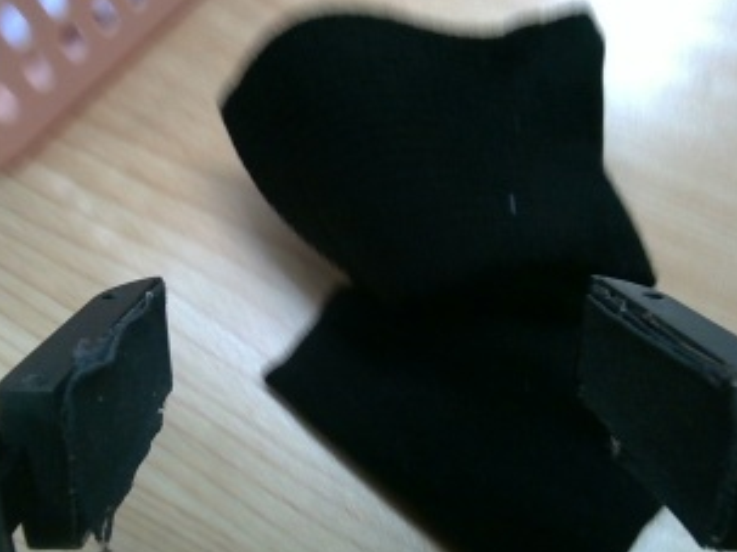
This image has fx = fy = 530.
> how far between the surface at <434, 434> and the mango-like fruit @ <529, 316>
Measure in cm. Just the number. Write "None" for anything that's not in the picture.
None
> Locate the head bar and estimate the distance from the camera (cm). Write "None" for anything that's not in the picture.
None
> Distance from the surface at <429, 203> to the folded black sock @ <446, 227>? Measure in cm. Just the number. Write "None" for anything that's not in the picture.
0.7
